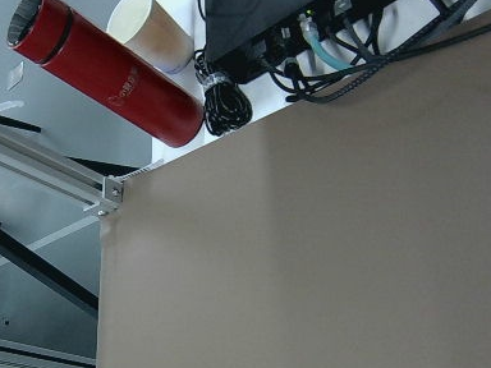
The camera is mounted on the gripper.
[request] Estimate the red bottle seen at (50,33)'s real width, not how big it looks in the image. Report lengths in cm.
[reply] about 6.2 centimetres
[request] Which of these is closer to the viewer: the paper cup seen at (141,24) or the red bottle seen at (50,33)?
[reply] the red bottle
